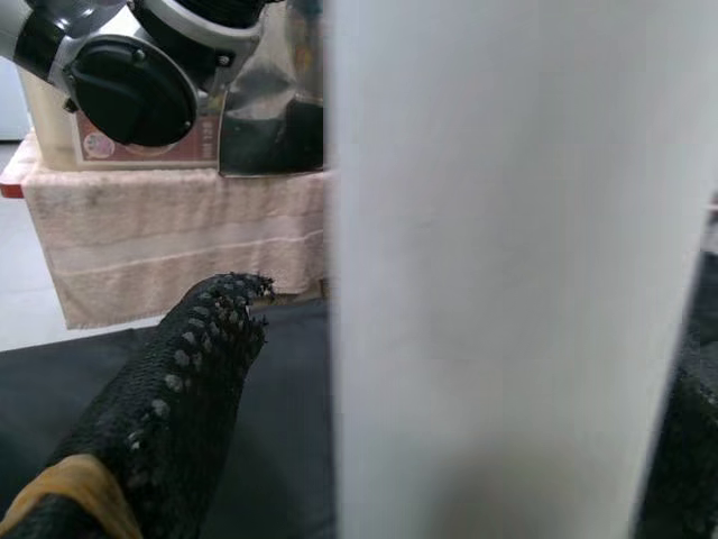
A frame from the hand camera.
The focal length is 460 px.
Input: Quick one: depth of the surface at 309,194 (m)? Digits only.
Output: 0.717
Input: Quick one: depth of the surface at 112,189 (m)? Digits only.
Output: 0.609
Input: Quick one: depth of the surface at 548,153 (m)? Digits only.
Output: 0.040
